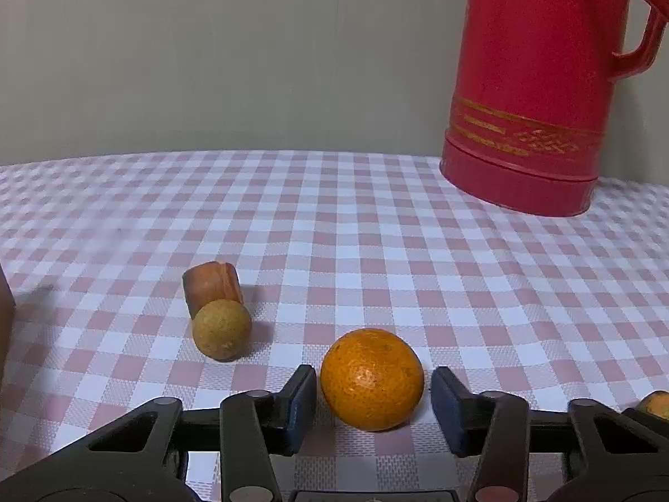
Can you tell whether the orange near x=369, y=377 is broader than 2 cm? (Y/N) Y.
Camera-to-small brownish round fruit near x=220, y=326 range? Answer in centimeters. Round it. 16 cm.
